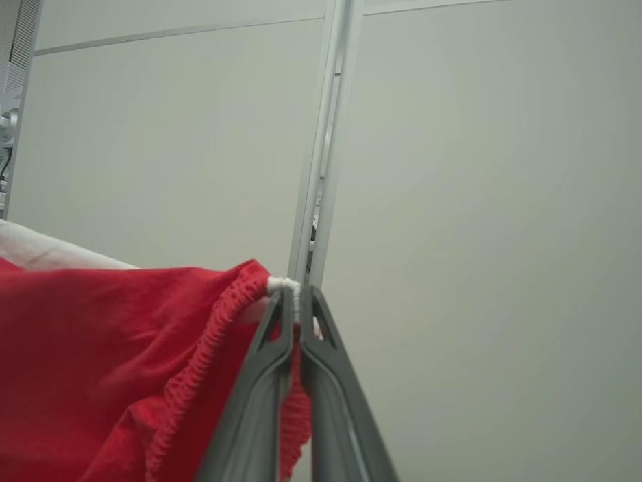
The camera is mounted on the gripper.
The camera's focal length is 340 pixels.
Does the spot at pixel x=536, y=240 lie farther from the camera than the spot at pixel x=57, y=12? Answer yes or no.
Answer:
No.
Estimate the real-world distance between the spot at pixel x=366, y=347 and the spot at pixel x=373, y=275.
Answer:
5.5 inches.
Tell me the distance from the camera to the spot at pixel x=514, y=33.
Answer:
26.8 inches.
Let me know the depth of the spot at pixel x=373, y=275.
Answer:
26.6 inches.
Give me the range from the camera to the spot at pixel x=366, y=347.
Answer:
25.8 inches.
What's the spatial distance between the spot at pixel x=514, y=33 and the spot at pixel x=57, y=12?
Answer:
55.4 inches.
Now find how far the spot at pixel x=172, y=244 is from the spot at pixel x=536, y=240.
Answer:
30.5 inches.
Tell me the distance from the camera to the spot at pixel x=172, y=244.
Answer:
32.3 inches.
